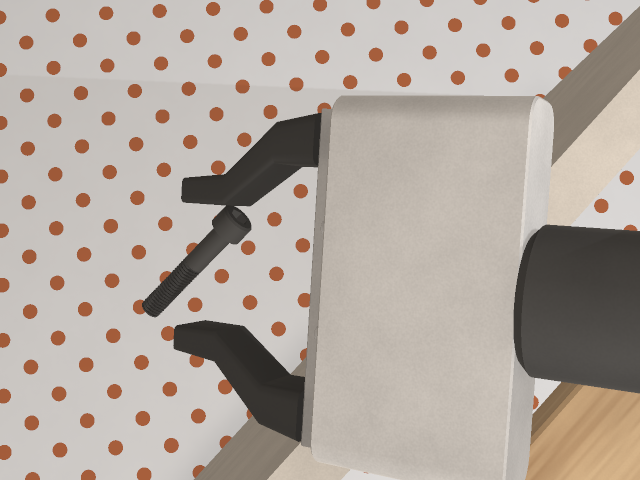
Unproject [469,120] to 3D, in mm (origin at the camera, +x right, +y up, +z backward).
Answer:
(43, 35, -250)

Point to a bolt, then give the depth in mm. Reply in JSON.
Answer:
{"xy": [221, 234], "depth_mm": 301}

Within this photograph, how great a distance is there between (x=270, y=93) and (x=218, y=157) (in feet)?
0.36

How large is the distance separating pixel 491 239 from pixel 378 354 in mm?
50

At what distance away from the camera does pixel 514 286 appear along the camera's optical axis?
0.24 meters

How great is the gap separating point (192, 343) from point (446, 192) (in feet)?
0.35

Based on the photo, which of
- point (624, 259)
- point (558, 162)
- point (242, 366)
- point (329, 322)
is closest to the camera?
point (624, 259)

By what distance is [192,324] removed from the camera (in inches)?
12.19

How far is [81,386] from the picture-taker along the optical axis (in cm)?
112.9

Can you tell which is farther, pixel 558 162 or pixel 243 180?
pixel 558 162

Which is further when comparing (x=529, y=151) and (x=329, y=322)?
(x=329, y=322)

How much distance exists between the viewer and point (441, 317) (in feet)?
0.84

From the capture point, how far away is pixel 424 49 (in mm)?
1164

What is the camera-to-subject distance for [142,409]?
1.13 meters

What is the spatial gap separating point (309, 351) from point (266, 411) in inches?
1.00

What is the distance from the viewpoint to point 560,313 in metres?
0.23

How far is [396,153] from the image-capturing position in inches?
10.25

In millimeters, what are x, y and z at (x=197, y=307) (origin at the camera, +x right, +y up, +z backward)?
(-162, -89, -1137)
